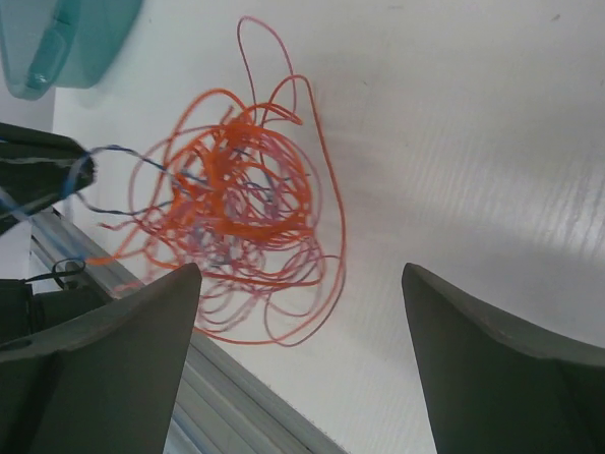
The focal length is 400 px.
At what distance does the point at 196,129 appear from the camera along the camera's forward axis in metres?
0.37

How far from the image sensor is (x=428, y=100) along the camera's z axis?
22.2 centimetres

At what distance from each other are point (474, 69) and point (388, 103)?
0.164ft

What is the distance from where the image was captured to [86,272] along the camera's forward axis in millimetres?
530

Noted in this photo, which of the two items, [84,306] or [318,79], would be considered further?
[84,306]

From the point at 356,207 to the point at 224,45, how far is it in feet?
0.65

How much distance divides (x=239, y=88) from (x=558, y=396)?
316 millimetres

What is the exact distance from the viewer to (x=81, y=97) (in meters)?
0.55

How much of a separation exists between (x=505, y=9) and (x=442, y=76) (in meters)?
0.04

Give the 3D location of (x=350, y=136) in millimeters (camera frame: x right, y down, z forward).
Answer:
(31, -58, 256)

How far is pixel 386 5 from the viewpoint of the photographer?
9.48 inches

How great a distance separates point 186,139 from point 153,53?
0.12 meters

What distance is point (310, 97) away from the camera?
0.28 m

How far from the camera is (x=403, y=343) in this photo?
0.757ft

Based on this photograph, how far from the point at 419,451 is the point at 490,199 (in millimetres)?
147

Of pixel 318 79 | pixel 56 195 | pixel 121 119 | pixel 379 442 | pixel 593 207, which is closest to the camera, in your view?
pixel 56 195

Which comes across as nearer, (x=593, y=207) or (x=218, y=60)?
(x=593, y=207)

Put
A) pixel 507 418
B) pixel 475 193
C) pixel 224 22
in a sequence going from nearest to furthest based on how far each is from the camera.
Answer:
1. pixel 507 418
2. pixel 475 193
3. pixel 224 22

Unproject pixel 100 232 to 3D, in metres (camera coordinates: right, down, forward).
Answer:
(-0.264, 0.007, 0.519)

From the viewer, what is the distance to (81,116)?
21.71 inches

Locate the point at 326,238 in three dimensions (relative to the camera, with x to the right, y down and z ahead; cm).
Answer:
(1.7, 0.7, 26.7)

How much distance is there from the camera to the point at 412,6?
230 mm
